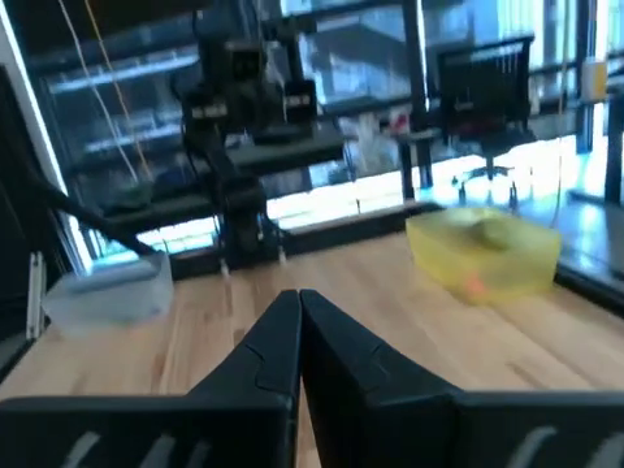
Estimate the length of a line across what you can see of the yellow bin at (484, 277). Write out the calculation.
Real size ≈ 18.8 cm
Edges: (414, 256), (558, 256)
Apparent size = 558 - 414 = 144 px
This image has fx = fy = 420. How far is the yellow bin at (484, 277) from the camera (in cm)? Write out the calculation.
Depth = focal length * real size / apparent size = 420 * 18.8 / 144 = 54.8 cm
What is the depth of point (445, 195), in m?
3.577
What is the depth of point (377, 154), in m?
3.638
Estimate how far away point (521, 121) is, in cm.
230.6
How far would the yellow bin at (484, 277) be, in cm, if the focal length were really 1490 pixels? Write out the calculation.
Depth = focal length * real size / apparent size = 1490 * 18.8 / 144 = 194.5 cm
